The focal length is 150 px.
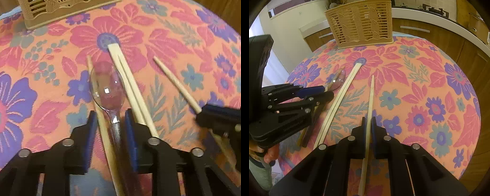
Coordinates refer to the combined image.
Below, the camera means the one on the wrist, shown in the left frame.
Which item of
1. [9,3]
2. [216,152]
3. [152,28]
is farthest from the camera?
[9,3]

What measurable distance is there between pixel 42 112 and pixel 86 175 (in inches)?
2.94

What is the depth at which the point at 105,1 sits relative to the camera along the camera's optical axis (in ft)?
0.712

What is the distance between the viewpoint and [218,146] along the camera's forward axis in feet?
0.427

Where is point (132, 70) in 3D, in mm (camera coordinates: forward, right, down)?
(162, 14, -31)

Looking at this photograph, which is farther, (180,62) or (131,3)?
(131,3)

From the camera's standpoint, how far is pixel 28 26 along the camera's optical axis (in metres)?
0.178

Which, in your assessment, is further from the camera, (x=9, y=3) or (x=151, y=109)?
(x=9, y=3)

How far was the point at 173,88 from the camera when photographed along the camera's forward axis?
0.157m

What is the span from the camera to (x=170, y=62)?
0.173m

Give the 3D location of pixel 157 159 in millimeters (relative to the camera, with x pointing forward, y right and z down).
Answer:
(71, 19, 33)

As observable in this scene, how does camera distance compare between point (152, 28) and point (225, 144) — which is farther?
point (152, 28)

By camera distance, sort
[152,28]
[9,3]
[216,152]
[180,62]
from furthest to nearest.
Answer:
[9,3], [152,28], [180,62], [216,152]

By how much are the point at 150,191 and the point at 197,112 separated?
9.5cm

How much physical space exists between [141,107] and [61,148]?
0.086 metres

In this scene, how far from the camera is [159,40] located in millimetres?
189

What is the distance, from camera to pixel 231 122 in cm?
10.3

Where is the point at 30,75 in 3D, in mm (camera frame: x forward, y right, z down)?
(148, -107, -24)

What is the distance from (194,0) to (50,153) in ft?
2.581

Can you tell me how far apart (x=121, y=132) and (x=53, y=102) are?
7.3 centimetres

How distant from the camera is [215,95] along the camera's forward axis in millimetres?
158

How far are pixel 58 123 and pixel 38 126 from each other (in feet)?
0.070

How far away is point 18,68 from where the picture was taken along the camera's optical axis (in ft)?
0.492
